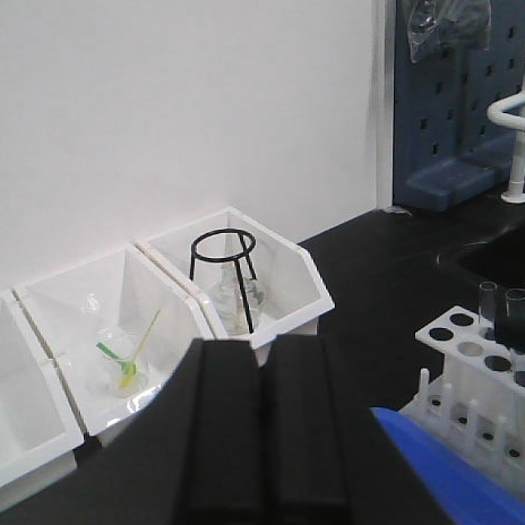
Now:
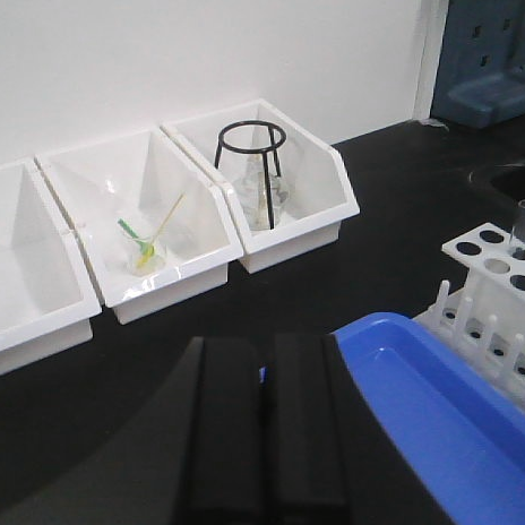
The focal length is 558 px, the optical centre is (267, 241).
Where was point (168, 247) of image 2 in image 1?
[149, 363]
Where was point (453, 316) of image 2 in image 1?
[438, 403]
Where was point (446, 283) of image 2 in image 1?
[425, 371]
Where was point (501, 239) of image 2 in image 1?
[471, 321]
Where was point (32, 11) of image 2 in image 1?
[4, 155]
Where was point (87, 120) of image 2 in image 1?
[63, 247]
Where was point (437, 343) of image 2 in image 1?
[425, 434]
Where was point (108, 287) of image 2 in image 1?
[90, 414]
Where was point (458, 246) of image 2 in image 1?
[431, 332]
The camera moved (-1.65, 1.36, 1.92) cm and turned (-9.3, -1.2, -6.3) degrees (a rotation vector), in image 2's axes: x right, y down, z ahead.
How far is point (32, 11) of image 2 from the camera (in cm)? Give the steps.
In image 1: (4, 155)
Lens distortion: small
With the camera's turn undone = (4, 155) rotated by (9.3, 1.2, 6.3) degrees = (23, 31)
Disparity in y = 31 - 11 = 20 px
Pixels from centre = 31 - 241 = -210 px
Depth = (focal length * move down - pixels from centre * move ahead) / disparity = (558 * 1.36 - (-210) * 1.92) / 20 = (758.88 - (-403.2)) / 20 = 1162.08 / 20 = 58.1 cm
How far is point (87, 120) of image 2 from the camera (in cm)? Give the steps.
In image 1: (63, 247)
Lens distortion: small
With the camera's turn undone = (63, 247) rotated by (9.3, 1.2, 6.3) degrees = (79, 134)
Disparity in y = 134 - 120 = 14 px
Pixels from centre = 134 - 241 = -107 px
Depth = (focal length * move down - pixels from centre * move ahead) / disparity = (558 * 1.36 - (-107) * 1.92) / 14 = (758.88 - (-205.44)) / 14 = 964.32 / 14 = 68.9 cm
